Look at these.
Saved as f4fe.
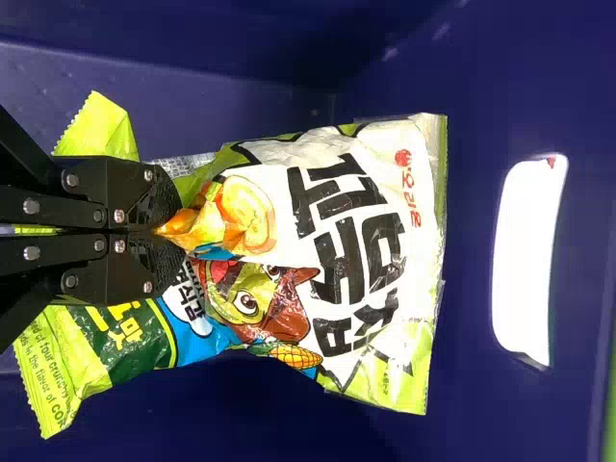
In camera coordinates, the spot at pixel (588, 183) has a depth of 16 cm.
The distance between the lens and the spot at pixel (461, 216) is 23 cm.
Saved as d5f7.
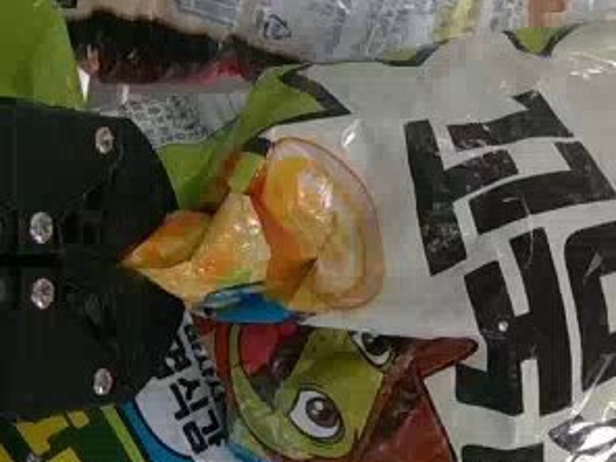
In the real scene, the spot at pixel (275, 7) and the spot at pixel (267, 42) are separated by 1 cm, point to point.
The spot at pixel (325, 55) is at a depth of 24 cm.
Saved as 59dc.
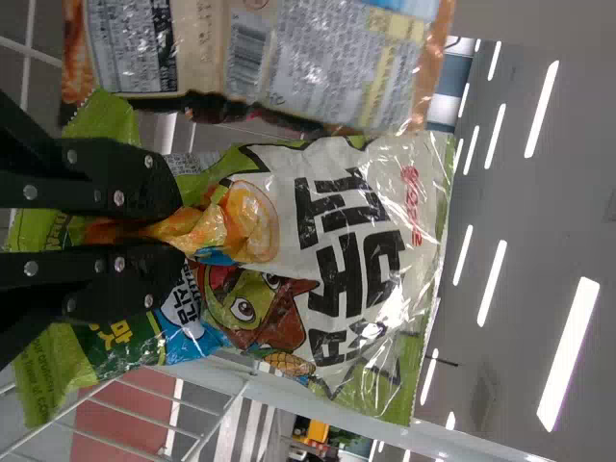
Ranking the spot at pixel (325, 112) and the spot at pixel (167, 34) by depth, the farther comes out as the spot at pixel (325, 112).
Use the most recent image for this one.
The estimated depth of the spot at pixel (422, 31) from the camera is 19 cm.
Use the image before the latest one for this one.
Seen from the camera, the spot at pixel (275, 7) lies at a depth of 23 cm.
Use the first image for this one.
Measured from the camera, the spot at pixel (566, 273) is 17 cm away.
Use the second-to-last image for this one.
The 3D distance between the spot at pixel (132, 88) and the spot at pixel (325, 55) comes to 5 cm.
